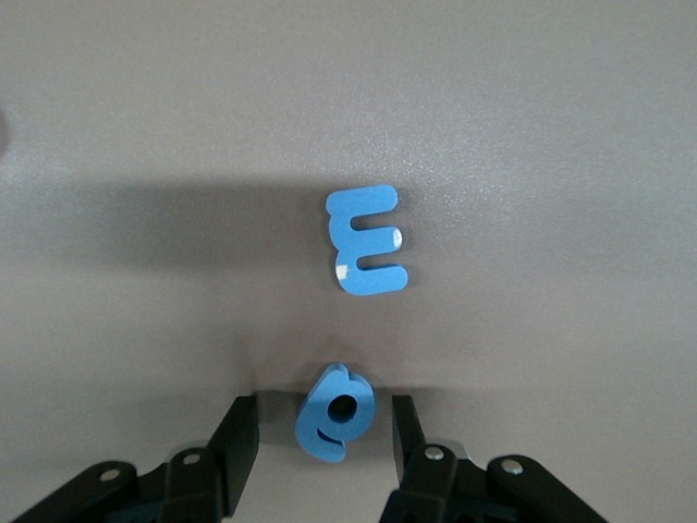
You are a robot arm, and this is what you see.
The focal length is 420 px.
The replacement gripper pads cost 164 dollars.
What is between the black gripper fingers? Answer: A blue piece with a round hole
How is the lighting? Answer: The lighting is soft and fairly dim, with blurry shadows on the surface.
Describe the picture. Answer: Two blue letter-like pieces lie on a plain grey surface, with two black gripper fingers reaching in from the bottom.
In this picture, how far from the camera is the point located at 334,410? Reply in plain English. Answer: The point located at 334,410 sits about 156mm away.
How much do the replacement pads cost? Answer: 164 dollars
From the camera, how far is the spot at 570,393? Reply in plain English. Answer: It's roughly 159mm from the lens.
